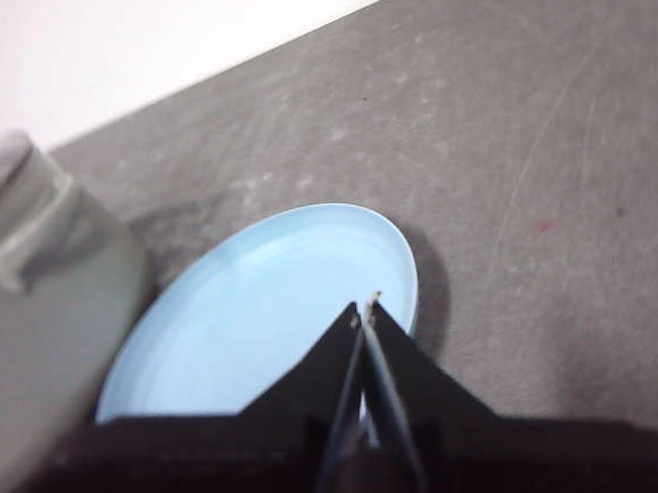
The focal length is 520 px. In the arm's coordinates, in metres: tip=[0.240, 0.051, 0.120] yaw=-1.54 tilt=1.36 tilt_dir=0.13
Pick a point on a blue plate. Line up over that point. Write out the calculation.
Blue plate: pixel (253, 332)
Where the gripper would land: below the picture
Error right in the picture ≈ -0.121 m
Error up in the picture ≈ 0.126 m
Picture right, in the arm's axes = (cos(yaw), sin(yaw)) = (cos(-1.54), sin(-1.54)) = (0.031, -1.000)
Picture up, in the arm's axes = (-sin(yaw), cos(yaw)) = (1.000, 0.031)
Move = error right × picture right + error up × picture up = -0.121 × (0.031, -1.000) + 0.126 × (1.000, 0.031) = (0.122, 0.125) m
New position = tip + move = (0.240, 0.051) + (0.122, 0.125) = (0.362, 0.176) m
Length of the move = √(0.122² + 0.125²) = 0.175 m
Lined up before the move (within 0.02 m)? 0.175 ≥ 0.02, so no
